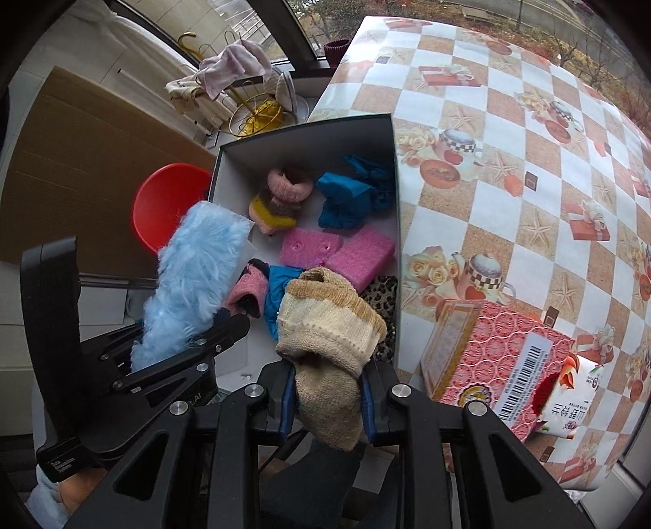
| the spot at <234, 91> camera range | 723 mm. |
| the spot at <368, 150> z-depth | 264 mm. |
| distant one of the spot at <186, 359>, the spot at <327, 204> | The spot at <327, 204>. |
